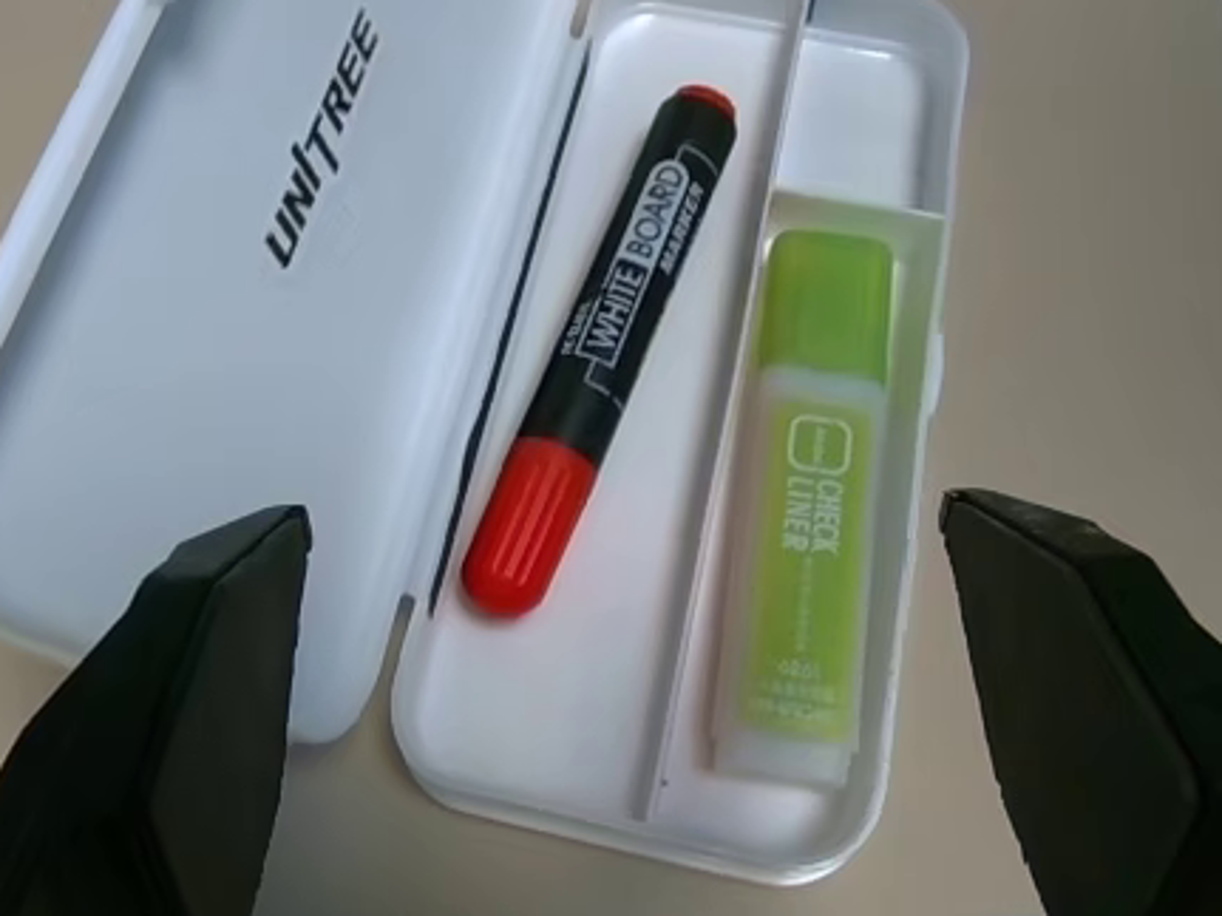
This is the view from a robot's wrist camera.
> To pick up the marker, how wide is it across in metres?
0.016 meters
